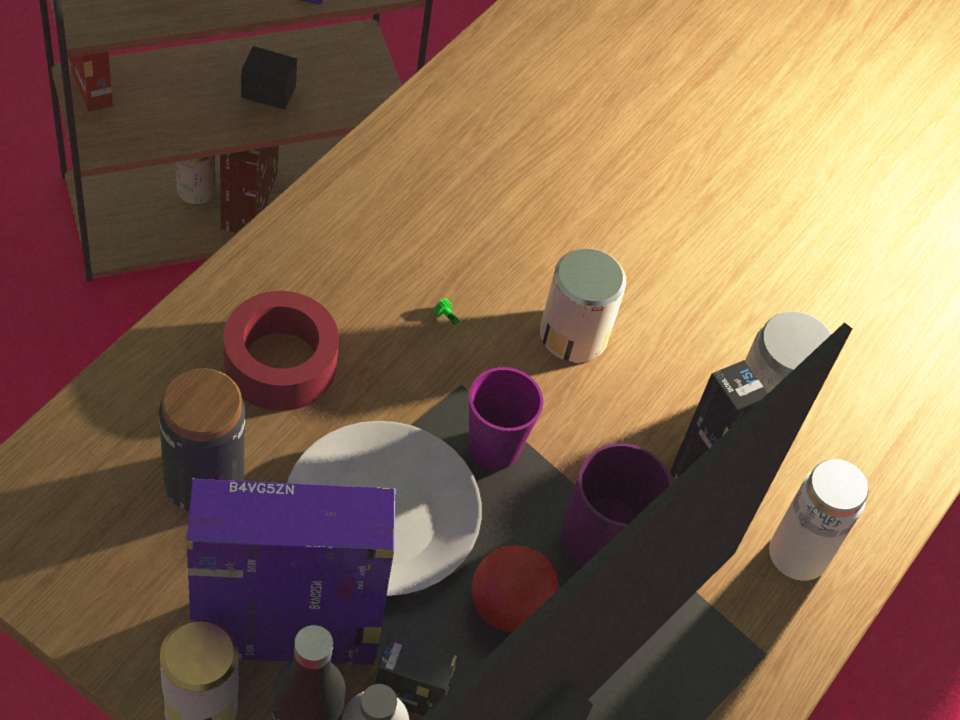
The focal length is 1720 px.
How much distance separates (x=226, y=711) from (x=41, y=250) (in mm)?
1582

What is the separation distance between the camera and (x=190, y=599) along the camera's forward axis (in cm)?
148.3

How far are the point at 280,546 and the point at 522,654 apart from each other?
1.140ft

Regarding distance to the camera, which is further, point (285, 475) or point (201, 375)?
point (285, 475)

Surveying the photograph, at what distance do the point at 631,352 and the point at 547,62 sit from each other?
420 mm

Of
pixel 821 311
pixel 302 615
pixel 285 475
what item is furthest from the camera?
pixel 821 311

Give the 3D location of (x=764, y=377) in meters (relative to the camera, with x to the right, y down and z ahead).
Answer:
(0.282, 0.017, 1.706)

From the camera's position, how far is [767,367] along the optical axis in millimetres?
1699

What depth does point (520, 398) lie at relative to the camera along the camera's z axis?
1713 millimetres

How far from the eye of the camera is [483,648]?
1625 mm

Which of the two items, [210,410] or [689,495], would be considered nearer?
[689,495]

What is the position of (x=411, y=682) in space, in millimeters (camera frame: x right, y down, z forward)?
(-61, 286, 1529)

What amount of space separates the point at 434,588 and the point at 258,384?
269mm

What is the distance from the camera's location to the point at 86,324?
2848 mm

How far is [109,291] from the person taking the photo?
289.0cm

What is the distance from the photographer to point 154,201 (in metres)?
2.99

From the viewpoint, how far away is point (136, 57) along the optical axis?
9.215 ft
